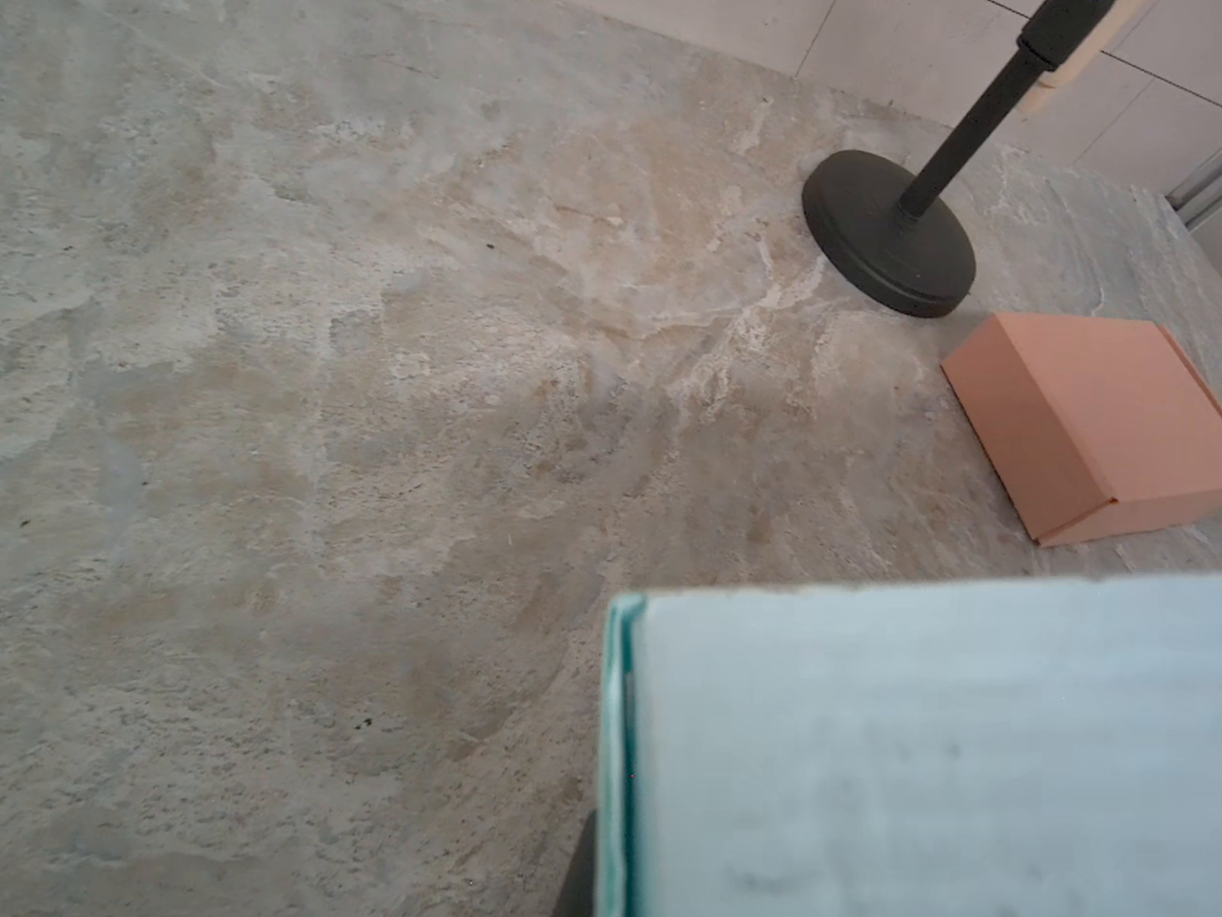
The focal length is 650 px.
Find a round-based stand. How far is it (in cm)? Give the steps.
Pixel: (905, 261)
Edge pixels: (815, 170), (961, 298)
Apparent size = √((961 - 815)² + (298 - 170)²) = 194 px
Real size ≈ 11.0 cm
Distance from the camera = focal length × real size / apparent size = 650 × 11.0 / 194 = 36.9 cm
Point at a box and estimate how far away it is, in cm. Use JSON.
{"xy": [1118, 450], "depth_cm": 30.9}
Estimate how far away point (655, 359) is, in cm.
28.6
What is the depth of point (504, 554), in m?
0.219
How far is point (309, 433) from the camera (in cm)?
21.4
